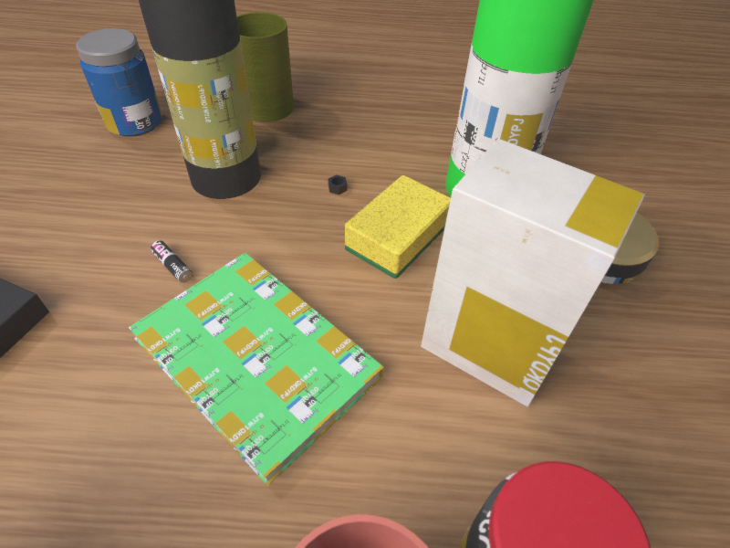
> Find how much deeper pixel <143, 105> is than the box at <521, 264> in this image. Measure in mm. Just the number.
280
> So how far away from us is the jar at <119, 81> in this picture, in mm? Just the number.
553
> depth from camera for the sponge at <397, 226>
Measure in mm. Just the number.
471
> Q: distance between the box at <521, 264> and the jar at <119, 81>, in mm? Just the number.
479
> the depth at the mug at <266, 65>, in mm? Just the number.
583
> Pixel <206, 102> or pixel <169, 503>: which one is nearer the camera?
pixel <169, 503>
